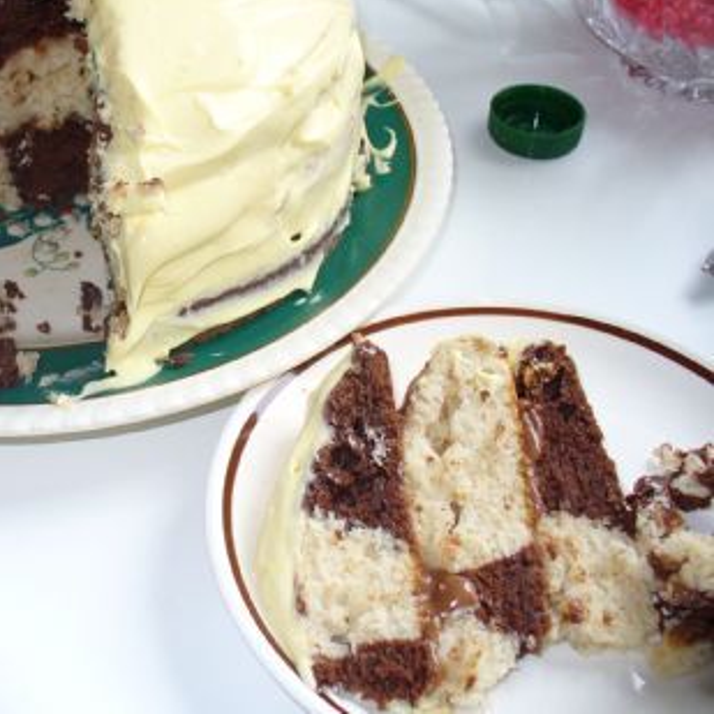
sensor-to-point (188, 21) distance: 64 centimeters
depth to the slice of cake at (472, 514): 56 centimeters
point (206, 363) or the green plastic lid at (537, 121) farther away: The green plastic lid at (537, 121)
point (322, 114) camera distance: 65 centimeters
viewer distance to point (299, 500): 56 centimeters
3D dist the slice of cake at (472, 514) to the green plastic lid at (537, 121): 24 centimeters
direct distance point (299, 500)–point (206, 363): 8 centimeters
